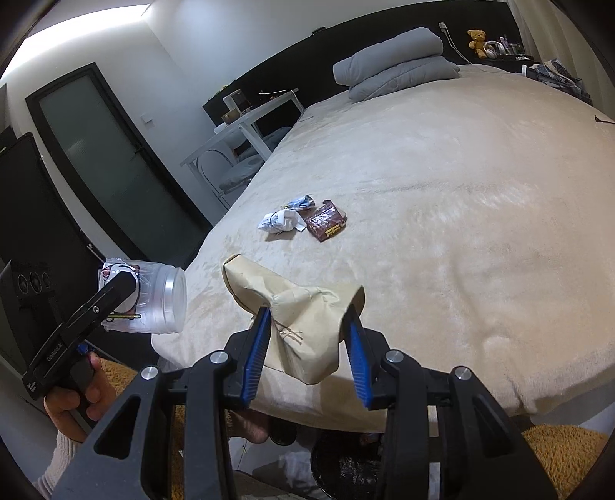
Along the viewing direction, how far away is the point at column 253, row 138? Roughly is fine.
109cm.
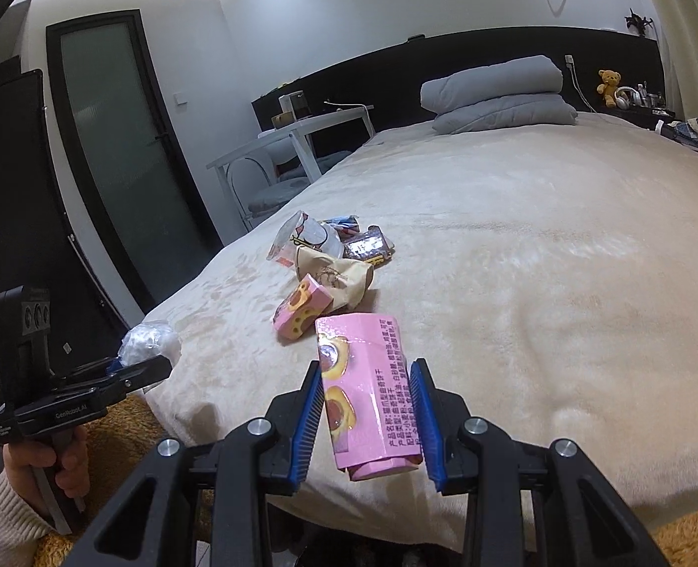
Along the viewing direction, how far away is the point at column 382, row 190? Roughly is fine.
63cm.
